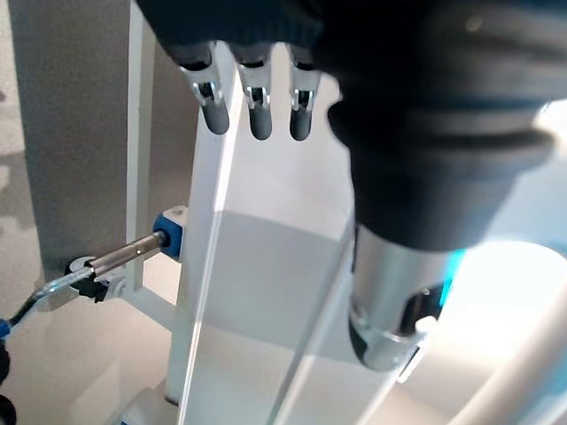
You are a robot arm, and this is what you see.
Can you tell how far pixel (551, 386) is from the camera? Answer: Around 16.4 centimeters.
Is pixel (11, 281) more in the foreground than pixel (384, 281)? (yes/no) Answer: No.
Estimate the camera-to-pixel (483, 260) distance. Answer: Around 17.8 centimeters.
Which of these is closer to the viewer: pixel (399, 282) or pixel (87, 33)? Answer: Pixel (399, 282).
